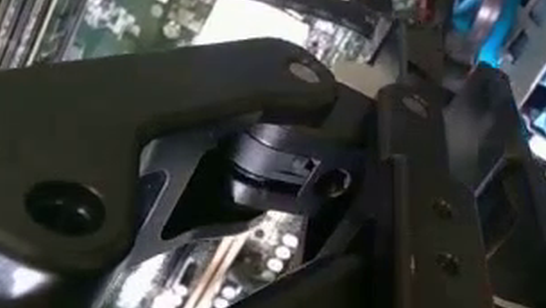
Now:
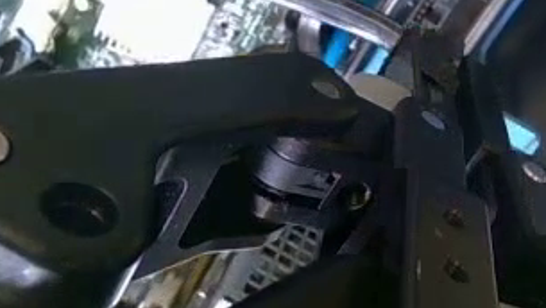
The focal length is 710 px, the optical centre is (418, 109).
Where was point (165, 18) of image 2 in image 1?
hidden
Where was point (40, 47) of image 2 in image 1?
hidden
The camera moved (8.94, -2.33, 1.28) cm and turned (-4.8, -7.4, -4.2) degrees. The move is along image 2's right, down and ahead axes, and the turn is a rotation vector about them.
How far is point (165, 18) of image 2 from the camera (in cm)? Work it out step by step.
In image 1: hidden, so can't triangulate
Estimated depth ≈ 32.6 cm
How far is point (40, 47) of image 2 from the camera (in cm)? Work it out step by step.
In image 1: hidden, so can't triangulate
Estimated depth ≈ 34.7 cm
